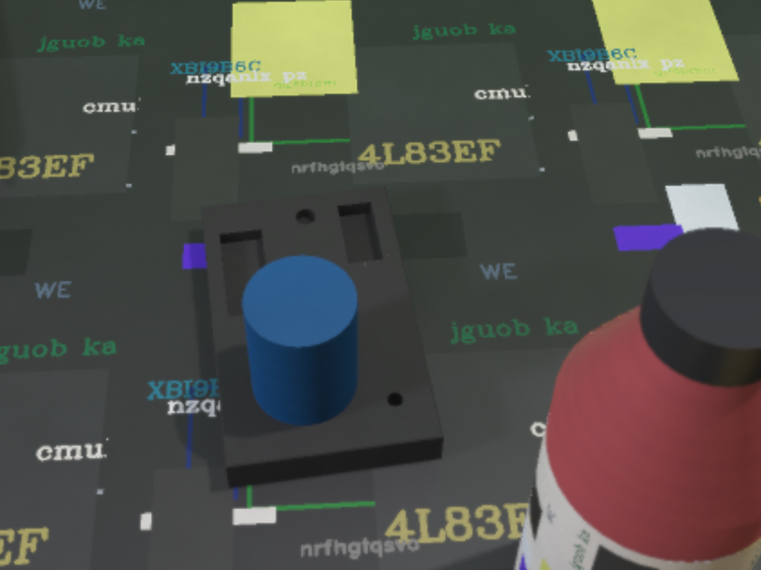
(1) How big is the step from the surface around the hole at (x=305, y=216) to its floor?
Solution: 0.4 centimeters
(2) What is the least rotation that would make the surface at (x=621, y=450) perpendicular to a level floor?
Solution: 27°
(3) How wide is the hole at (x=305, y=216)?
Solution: 0.7 centimeters
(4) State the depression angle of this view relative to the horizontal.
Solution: 52°
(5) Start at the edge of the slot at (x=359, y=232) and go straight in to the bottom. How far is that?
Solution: 0.6 centimeters
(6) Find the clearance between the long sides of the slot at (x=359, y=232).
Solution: 1.2 centimeters
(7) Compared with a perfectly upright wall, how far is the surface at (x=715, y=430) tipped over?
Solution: 27°
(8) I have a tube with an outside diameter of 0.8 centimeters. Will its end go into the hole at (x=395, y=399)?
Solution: No
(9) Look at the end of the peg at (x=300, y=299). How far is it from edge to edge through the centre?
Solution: 3.3 centimeters
